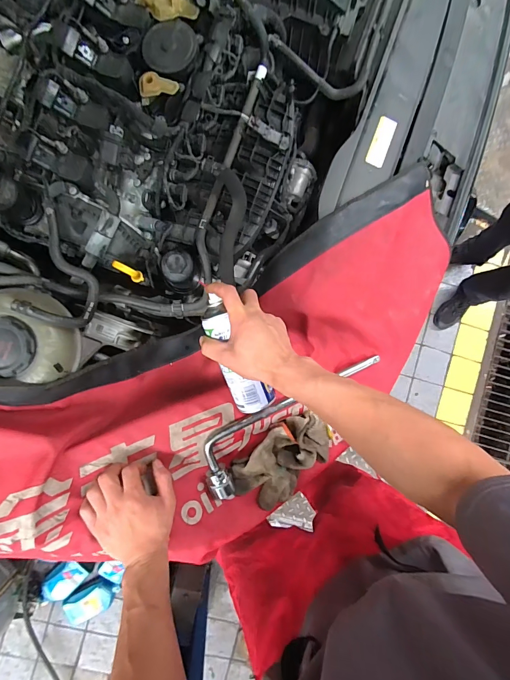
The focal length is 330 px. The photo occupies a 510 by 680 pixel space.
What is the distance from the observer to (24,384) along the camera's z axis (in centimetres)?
46.0

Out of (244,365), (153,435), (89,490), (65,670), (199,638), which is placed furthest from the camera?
(65,670)

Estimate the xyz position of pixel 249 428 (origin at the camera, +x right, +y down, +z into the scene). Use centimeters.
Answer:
(-1.0, 15.5, 58.2)

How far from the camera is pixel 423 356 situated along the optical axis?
4.786 feet

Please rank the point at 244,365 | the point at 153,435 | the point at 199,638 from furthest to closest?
the point at 199,638 → the point at 153,435 → the point at 244,365

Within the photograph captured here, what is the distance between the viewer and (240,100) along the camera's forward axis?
22.89 inches

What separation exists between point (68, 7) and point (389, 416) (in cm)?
70.7

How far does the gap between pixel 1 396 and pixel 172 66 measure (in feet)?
1.783

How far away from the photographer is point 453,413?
1527 millimetres

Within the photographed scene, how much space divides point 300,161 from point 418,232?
254mm

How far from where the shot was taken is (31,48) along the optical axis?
1.655ft

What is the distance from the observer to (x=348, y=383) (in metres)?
0.406

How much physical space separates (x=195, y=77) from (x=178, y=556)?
29.34 inches

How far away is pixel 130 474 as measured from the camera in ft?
1.593

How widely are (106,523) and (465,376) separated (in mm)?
1572

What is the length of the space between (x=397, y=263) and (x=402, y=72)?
313 mm

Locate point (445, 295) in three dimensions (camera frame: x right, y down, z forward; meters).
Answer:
(0.824, -0.191, 1.442)

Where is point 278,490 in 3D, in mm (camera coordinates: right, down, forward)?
(40, 253, 562)

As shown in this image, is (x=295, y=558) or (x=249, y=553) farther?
(x=249, y=553)

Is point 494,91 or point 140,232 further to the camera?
point 494,91

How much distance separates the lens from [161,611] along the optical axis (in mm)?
402

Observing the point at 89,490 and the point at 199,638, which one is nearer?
the point at 89,490

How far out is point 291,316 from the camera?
0.562 meters
